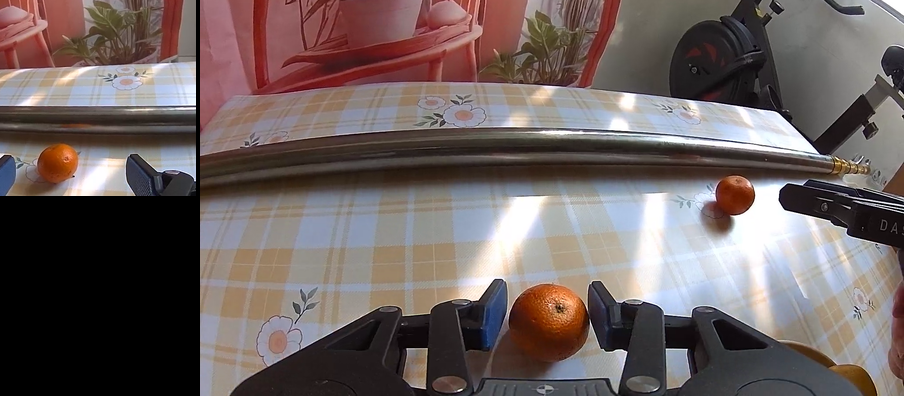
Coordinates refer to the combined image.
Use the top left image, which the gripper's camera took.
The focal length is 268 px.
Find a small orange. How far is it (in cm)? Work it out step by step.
Location: (57, 163)
Edge pixels: (36, 163), (78, 163)
Size in the image = 78 - 36 = 42 px
Actual size ≈ 3.5 cm
Distance from the camera = focal length × actual size / size in the image = 268 × 3.5 / 42 = 22.3 cm
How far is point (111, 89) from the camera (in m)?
0.335
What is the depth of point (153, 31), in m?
0.844
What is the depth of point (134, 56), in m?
0.863
